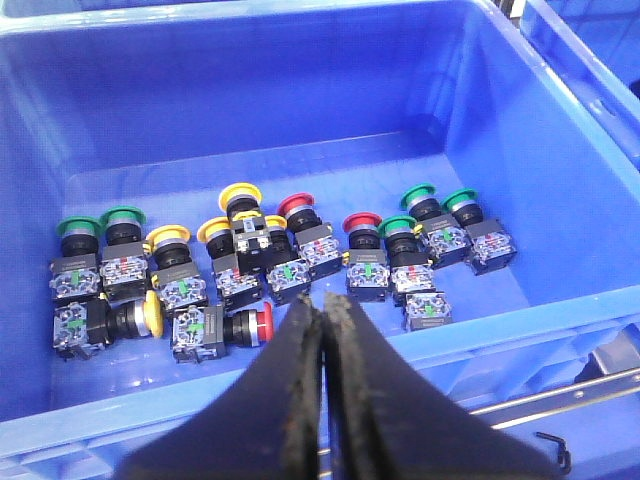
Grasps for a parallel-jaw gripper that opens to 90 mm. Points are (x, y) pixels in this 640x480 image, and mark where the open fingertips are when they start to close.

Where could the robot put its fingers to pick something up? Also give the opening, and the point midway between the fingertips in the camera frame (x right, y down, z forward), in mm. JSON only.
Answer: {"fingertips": [[221, 251], [280, 238]], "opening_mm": 51, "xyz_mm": [-59, 23, 418]}

